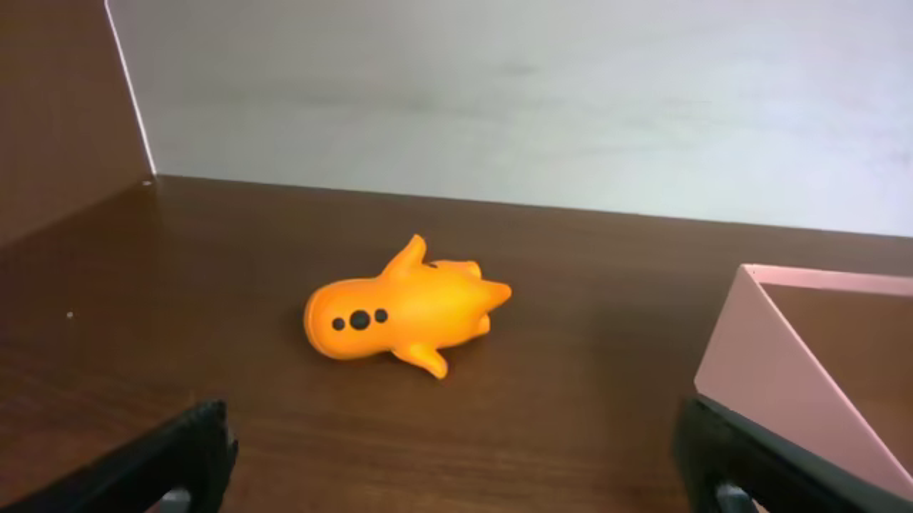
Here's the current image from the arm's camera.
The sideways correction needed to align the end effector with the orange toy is 3.3 cm left.
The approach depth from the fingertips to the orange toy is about 20.3 cm.
